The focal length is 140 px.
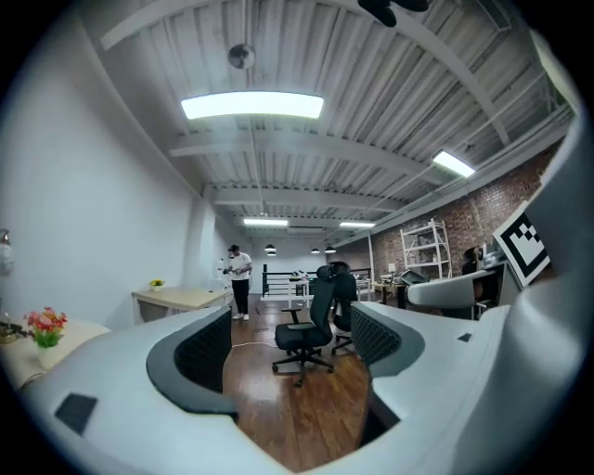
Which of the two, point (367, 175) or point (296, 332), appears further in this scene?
point (367, 175)

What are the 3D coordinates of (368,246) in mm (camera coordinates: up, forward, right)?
(-530, 5555, 3136)

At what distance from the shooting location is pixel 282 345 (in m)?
1.08

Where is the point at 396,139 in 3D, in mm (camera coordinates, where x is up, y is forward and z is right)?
(1499, 1669, 1619)

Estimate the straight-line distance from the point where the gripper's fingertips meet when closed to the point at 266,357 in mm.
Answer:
2017

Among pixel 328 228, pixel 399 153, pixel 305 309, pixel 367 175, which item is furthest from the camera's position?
pixel 328 228

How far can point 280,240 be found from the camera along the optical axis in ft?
18.29

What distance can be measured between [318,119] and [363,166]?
4.513 ft

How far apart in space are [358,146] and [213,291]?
320.9cm

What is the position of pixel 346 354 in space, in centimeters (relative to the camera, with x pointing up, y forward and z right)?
(-149.8, 134.7, 64.3)

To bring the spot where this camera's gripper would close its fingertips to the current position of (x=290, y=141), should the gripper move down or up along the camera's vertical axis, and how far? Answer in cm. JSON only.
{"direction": "up", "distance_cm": 129.7}

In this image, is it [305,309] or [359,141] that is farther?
[305,309]

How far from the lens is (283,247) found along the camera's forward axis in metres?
5.54

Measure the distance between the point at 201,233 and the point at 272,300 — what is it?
3223 millimetres

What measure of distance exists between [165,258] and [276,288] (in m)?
4.10

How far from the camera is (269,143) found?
1.63 meters

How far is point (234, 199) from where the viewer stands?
3.04 metres

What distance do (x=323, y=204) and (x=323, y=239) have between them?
2.47 meters

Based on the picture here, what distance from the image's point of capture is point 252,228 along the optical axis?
5.42m

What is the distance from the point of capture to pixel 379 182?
2.89 m

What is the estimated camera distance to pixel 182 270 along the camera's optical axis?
2.20m

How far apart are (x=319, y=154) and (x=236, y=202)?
2.20 meters

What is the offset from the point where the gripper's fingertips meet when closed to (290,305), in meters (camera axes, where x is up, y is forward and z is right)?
(-2.051, 3.708, -0.113)

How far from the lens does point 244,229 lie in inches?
213.20

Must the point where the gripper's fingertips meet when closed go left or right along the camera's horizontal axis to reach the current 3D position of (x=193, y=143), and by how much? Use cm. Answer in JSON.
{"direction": "left", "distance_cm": 141.0}

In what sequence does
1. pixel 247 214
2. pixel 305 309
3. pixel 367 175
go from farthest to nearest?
pixel 247 214 → pixel 305 309 → pixel 367 175

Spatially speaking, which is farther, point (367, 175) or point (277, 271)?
point (277, 271)
